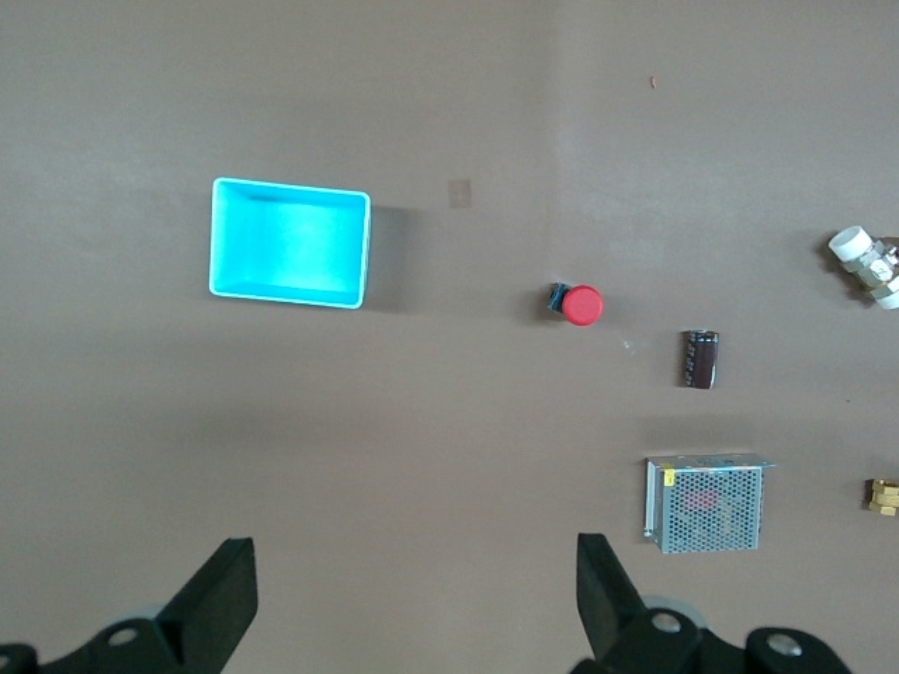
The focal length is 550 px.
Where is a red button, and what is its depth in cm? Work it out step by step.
Pixel: (582, 302)
Edge pixels: (568, 291), (597, 319)
Span in pixels = sqrt((597 - 568)^2 + (319 - 291)^2) = 40 px
True span ≈ 3.9 cm
Distance from the camera = focal length * true span / span in pixels = 550 * 3.9 / 40 = 53.6 cm
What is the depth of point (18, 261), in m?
0.566
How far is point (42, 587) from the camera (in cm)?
61.9
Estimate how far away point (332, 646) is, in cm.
64.2
